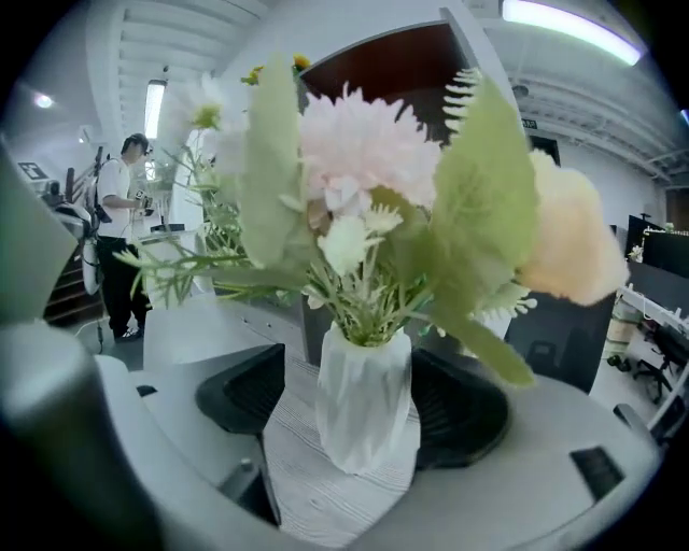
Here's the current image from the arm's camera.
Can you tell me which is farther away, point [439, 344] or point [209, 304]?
point [209, 304]
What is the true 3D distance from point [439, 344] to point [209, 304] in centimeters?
80.3 centimetres
